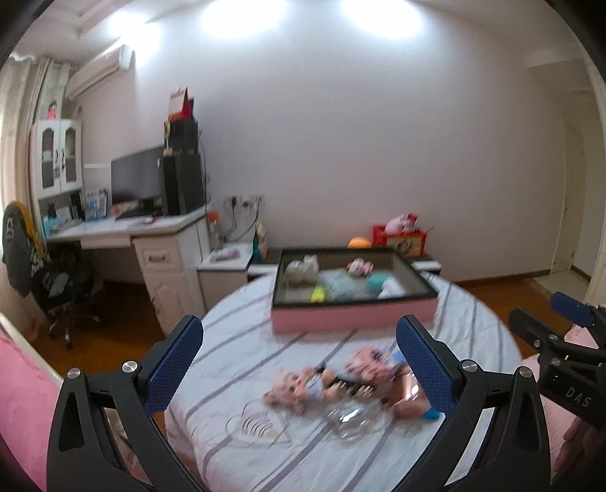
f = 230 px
Given the monitor at (x=136, y=185) and the pink pig doll at (x=289, y=388), the farther one from the lens is the monitor.
Given pixel (x=205, y=397) and the pink box at (x=352, y=319), the farther one from the lens is the pink box at (x=352, y=319).
Given pixel (x=175, y=148) and pixel (x=253, y=106), the farther one from the lens is pixel (x=253, y=106).
Given pixel (x=348, y=434) and pixel (x=403, y=73), the farther one from the lens is pixel (x=403, y=73).
From the viewpoint of this photo, pixel (x=297, y=118) is 133.0cm away.
Looking through the camera, pixel (x=278, y=131) is about 136.1cm away.
A string stretched from pixel (x=205, y=397) to the pink box at (x=352, y=319) would measure 24.0cm.
